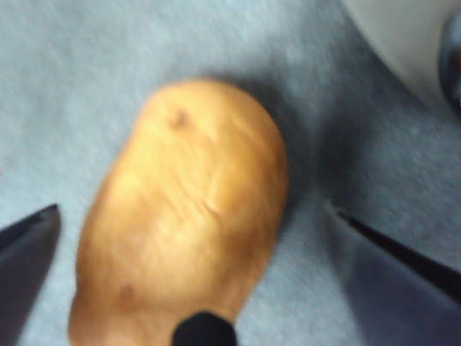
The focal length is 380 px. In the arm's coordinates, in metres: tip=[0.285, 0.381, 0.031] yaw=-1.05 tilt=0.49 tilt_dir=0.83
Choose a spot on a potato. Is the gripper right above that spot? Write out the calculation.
Potato: pixel (185, 210)
Going straight down, the gripper lands at: (199, 214)
Gap right in the picture ≈ 0.001 m
Gap up in the picture ≈ 0.004 m
Picture right, in the arm's axes = (cos(yaw), sin(yaw)) = (cos(-1.05), sin(-1.05)) = (0.498, -0.867)
Picture up, in the arm's axes = (-sin(yaw), cos(yaw)) = (0.867, 0.498)
Move = gap right × picture right + gap up × picture up = 0.001 × (0.498, -0.867) + 0.004 × (0.867, 0.498) = (0.004, 0.001) m
Goal = tip + move = (0.285, 0.381) + (0.004, 0.001) = (0.289, 0.382) m
Length of the move = √(0.004² + 0.001²) = 0.004 m
Lined up (within 0.02 m)? 0.004 < 0.02, so yes
